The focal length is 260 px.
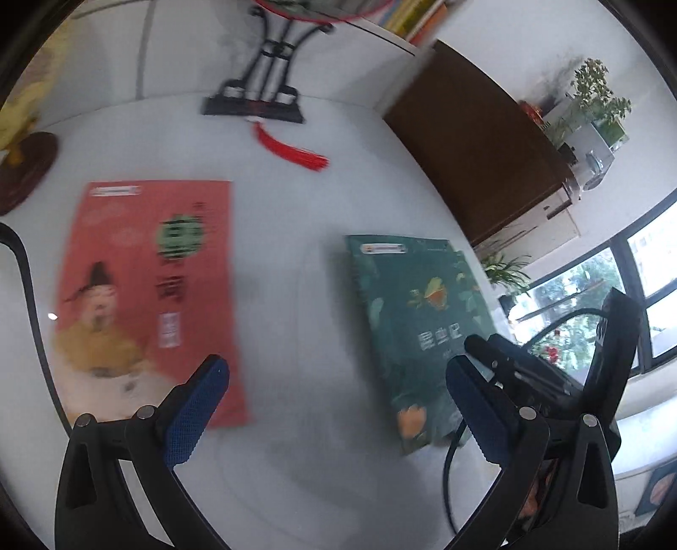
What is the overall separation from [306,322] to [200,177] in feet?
0.607

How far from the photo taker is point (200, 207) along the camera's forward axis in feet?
0.695

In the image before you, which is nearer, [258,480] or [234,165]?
[258,480]

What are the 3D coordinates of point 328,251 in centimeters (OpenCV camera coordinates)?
(-0.8, -3.2, 26.5)

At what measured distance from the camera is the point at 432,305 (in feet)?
0.863

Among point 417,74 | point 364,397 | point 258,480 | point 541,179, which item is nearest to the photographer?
point 258,480

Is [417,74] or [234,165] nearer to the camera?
[234,165]

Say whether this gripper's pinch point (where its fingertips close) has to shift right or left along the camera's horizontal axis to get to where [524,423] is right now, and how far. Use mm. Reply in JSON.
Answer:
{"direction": "right", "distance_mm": 56}

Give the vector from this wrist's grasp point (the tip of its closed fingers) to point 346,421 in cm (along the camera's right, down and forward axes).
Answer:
(0.9, 8.4, 6.9)

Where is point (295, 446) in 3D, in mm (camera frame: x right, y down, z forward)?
(-31, 129, 173)

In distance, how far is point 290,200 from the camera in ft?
0.883

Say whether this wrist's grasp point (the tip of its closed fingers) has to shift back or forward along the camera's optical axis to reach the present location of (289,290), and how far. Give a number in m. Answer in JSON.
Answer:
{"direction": "forward", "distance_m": 0.096}

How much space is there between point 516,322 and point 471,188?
1486 millimetres

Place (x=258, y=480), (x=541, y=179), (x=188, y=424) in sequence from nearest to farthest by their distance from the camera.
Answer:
(x=188, y=424) → (x=258, y=480) → (x=541, y=179)

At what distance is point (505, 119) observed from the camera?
303 millimetres

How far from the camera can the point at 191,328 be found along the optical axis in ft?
0.564

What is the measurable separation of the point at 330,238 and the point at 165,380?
0.679 feet

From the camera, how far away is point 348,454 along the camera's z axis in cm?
18.7

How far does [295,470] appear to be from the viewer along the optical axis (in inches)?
6.43

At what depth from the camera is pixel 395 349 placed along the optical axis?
22.4 cm

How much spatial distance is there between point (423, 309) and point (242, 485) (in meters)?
0.233

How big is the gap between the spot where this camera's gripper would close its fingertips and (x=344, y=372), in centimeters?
9.9

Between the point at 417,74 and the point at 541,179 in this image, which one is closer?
the point at 541,179

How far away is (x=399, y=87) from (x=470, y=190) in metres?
0.281

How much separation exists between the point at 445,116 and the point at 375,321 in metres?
0.440

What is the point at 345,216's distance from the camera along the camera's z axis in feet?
0.974

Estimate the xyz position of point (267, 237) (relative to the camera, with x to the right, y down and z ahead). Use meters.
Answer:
(-0.065, -0.042, 0.238)
